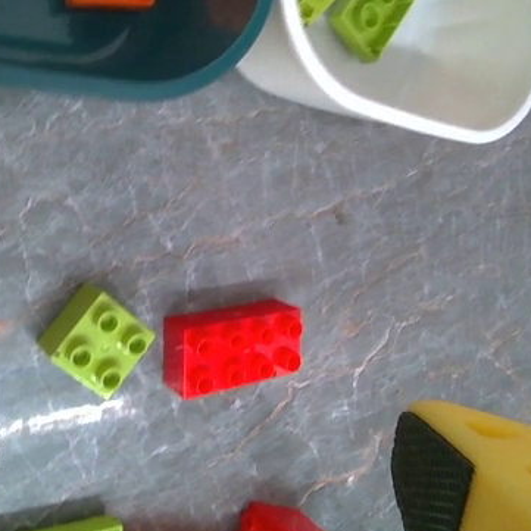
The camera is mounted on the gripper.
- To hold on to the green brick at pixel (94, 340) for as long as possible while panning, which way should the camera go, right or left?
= left
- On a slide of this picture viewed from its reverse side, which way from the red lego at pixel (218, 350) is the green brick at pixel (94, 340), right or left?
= right
